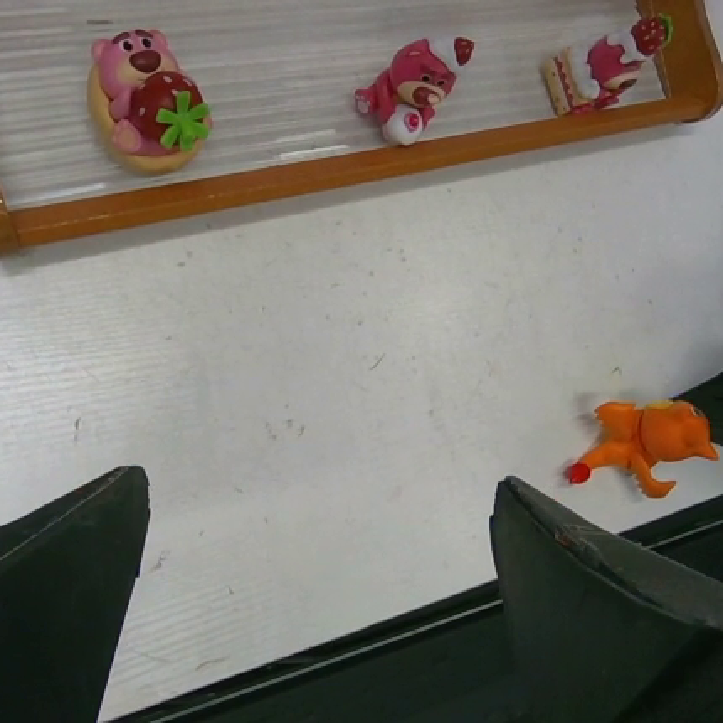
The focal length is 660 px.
To swap the places of the pink toy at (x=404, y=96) and the pink bear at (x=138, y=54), which way in the image must the pink bear move, right or left? -> Right
If the pink toy were nudged slightly to the right in the image, would the gap between it and the pink bear in the photo shrink? -> No
